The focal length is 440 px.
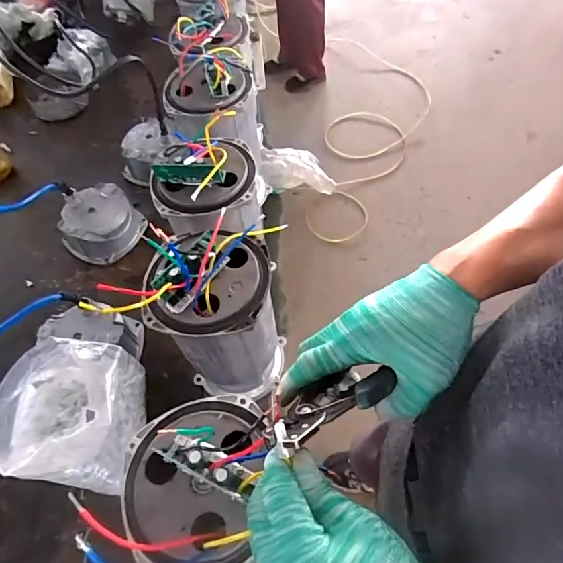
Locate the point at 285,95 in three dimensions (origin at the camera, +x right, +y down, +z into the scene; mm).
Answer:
(23, -1012, 2380)

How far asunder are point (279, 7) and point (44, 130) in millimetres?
1817

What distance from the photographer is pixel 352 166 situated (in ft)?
6.745

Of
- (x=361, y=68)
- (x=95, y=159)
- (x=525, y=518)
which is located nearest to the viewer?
(x=525, y=518)

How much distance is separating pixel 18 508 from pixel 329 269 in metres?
1.353

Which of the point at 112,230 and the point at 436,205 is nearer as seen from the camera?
the point at 112,230

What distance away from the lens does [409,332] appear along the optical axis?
0.328 metres

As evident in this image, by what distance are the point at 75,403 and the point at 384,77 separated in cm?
247.1

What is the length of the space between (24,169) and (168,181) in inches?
24.76

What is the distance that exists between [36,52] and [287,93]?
58.07 inches

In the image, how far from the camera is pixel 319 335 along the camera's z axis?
1.226ft

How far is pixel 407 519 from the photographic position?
366mm

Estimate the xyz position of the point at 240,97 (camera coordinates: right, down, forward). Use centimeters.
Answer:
(-6.0, -26.9, 64.0)

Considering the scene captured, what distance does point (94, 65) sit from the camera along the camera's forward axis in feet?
3.330

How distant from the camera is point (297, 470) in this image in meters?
0.295

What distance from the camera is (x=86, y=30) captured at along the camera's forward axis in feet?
3.646

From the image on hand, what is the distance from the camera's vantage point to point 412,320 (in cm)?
33.0

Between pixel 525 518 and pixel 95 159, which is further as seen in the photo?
pixel 95 159

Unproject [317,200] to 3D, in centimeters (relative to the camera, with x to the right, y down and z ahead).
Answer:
(16.0, -35.9, 194.1)

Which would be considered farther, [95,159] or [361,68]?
[361,68]

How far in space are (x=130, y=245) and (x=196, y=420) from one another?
0.480 m

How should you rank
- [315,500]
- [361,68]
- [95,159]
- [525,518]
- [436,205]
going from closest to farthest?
[525,518]
[315,500]
[95,159]
[436,205]
[361,68]

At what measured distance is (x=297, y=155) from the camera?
1.832 metres
